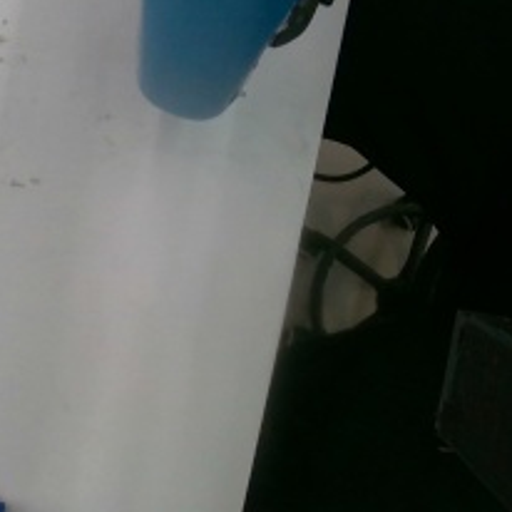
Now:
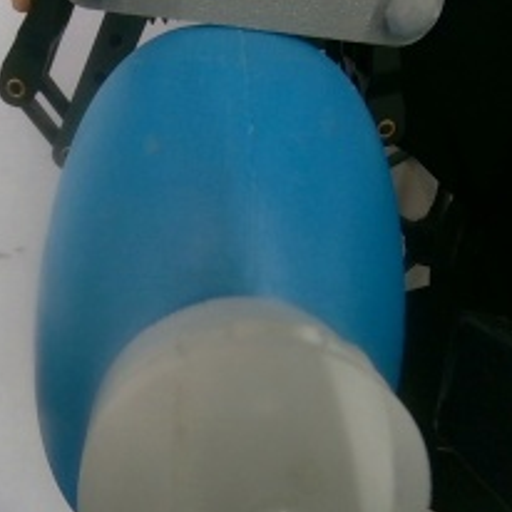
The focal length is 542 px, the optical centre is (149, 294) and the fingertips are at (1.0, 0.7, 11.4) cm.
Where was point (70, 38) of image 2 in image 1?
out of view
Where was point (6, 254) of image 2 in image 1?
[20, 184]
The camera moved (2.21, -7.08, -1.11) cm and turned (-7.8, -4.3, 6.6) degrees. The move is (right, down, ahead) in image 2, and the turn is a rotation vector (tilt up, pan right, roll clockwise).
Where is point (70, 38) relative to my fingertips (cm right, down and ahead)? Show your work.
Same point in image 1: out of view, so can't triangulate
Estimated depth ≈ 27.8 cm
Right of the camera = (x − centre x) × depth ÷ focal length = (70 − 149) × 27.8 ÷ 542 = -4.1 cm
Down from the camera = (y − centre y) × depth ÷ focal length = (38 − 294) × 27.8 ÷ 542 = -13.1 cm
From the fingertips = (right, down, depth) − fingertips = (-4.1, -13.1, 27.8) − (1.0, 0.7, 11.4) = (-5.1, -13.8, 16.4) cm
Is that point where the fingertips would close? no
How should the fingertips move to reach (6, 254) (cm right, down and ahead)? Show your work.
Same point in image 1: (20, 184)
Lens distortion: small
Corrected for the turn = (20, 184) rotated by (7.8, 4.3, -6.6) degrees = (42, 121)
Parallax in y = 121 − 254 = -133 px
Pixels from centre = 121 − 294 = -173 px
Depth = (focal length × move down − pixels from centre × move ahead) ÷ parallax = (542 × (-7.08) − (-173) × (-1.11)) ÷ (-133) = (-3837.36 − 192.03) ÷ (-133) = -4029.39 ÷ (-133) = 30.3 cm
Right of the camera = (x − centre x) × depth ÷ focal length = (6 − 149) × 30.3 ÷ 542 = -8.0 cm
Down from the camera = (y − centre y) × depth ÷ focal length = (254 − 294) × 30.3 ÷ 542 = -2.2 cm
From the fingertips = (right, down, depth) − fingertips = (-8.0, -2.2, 30.3) − (1.0, 0.7, 11.4) = (-9.0, -2.9, 18.9) cm
Is that point where the fingertips would close? no
